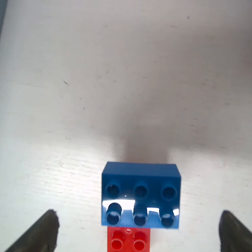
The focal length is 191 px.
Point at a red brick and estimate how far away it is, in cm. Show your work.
Location: (128, 250)
Opposite edges: (107, 249), (149, 251)
Apparent span = √((149 - 107)² + (251 - 249)²) = 42 px
True span ≈ 3.1 cm
Depth = focal length × true span / apparent span = 191 × 3.1 / 42 = 14.1 cm
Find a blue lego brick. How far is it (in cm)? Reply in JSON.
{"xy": [140, 196], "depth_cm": 11.1}
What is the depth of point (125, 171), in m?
0.116
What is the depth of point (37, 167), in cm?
15.2
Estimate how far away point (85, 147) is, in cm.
14.9
